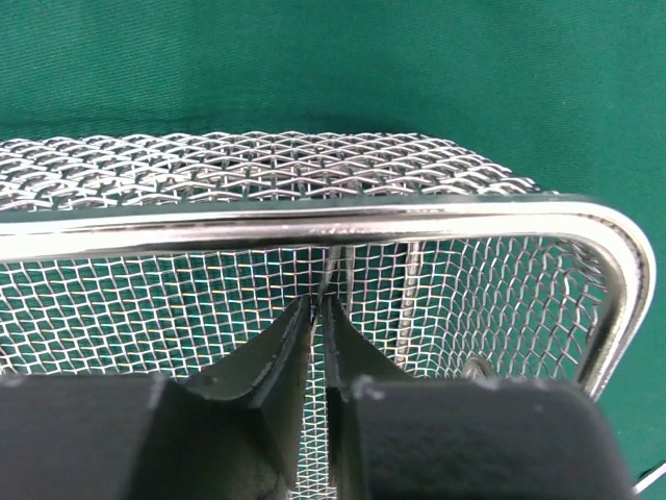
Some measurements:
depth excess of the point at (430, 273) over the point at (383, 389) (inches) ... 6
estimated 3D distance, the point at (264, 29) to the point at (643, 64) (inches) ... 5
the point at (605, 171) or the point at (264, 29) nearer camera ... point at (264, 29)
